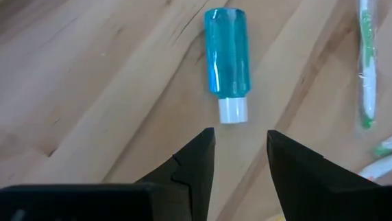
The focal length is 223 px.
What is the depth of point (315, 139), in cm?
20.9
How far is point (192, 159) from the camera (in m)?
0.07
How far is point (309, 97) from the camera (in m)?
0.21
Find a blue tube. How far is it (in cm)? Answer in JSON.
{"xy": [227, 63], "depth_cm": 17.2}
